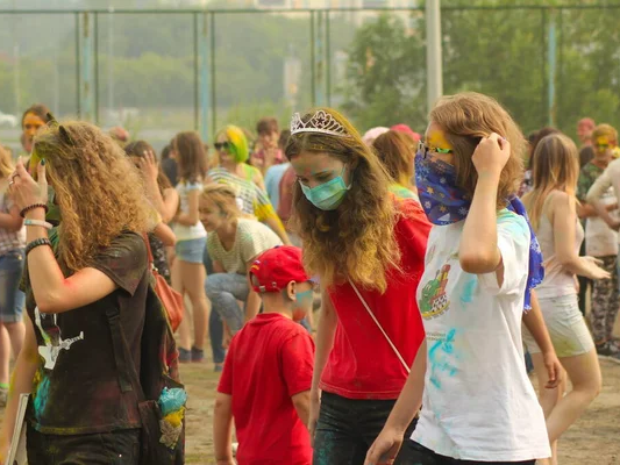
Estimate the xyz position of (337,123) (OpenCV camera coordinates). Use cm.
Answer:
(9, -36, 875)

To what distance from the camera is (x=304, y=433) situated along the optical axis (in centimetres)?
988

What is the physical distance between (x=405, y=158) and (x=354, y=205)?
3.22 meters

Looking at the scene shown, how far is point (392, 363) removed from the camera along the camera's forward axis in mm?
8614

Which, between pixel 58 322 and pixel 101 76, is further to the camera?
pixel 101 76

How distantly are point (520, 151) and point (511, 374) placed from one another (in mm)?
717

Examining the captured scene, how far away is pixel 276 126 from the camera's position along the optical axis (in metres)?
27.5

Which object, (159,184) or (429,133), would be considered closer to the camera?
(429,133)

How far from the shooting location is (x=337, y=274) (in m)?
8.72

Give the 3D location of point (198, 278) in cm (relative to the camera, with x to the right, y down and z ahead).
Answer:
(-93, 38, 2192)

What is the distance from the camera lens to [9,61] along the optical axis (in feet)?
177

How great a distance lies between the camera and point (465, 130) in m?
7.13

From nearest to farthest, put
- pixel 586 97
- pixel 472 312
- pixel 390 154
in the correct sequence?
pixel 472 312
pixel 390 154
pixel 586 97

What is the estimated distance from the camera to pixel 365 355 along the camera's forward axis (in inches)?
341

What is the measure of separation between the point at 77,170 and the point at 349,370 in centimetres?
117

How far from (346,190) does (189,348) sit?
13.8 m

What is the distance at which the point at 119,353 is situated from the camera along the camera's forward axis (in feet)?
26.4

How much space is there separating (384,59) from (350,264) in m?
45.9

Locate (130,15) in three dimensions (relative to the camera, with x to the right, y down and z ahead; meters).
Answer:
(-3.26, -3.95, 47.92)

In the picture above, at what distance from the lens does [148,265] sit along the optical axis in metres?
8.37

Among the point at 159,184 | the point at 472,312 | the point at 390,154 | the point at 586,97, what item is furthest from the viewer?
the point at 586,97

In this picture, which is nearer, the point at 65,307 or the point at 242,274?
the point at 65,307

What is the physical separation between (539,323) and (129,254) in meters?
1.97
